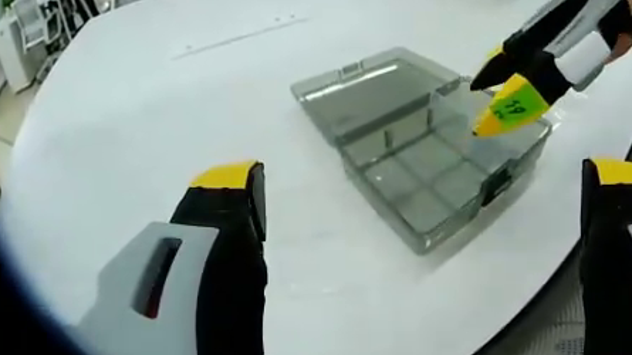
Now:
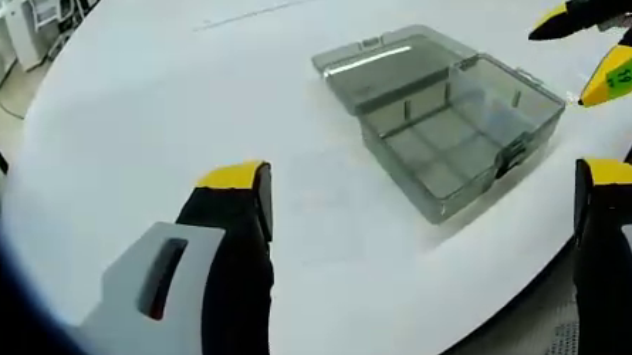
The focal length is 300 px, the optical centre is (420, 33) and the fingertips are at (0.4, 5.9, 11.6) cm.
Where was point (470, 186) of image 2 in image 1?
[456, 217]
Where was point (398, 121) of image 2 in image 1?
[379, 151]
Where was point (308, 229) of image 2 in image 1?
[294, 264]
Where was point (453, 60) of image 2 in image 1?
[434, 84]
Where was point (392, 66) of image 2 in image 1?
[373, 92]
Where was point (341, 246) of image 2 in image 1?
[328, 281]
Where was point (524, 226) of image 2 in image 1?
[514, 253]
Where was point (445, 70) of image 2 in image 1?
[425, 96]
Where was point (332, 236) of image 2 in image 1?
[318, 270]
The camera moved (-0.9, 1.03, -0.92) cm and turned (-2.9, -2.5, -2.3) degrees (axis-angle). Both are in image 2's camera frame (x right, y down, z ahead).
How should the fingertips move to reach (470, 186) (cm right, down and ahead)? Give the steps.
Same point in image 1: (456, 217)
Lens distortion: too large to triangulate
Estimated depth ≈ 18.6 cm
Right of the camera ≈ 3.5 cm
Down from the camera ≈ 10.6 cm
Offset = (right, down, depth) − fingertips = (3.5, 10.6, 18.6) − (0.4, 5.9, 11.6) = (3.1, 4.7, 7.0) cm
Between the fingers? no
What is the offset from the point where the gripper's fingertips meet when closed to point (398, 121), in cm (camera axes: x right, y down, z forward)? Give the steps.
Same point in image 1: (379, 151)
Lens distortion: too large to triangulate
Estimated depth ≈ 28.2 cm
Right of the camera ≈ -2.1 cm
Down from the camera ≈ 8.6 cm
Offset = (right, down, depth) − fingertips = (-2.1, 8.6, 28.2) − (0.4, 5.9, 11.6) = (-2.5, 2.7, 16.6) cm
Between the fingers? no
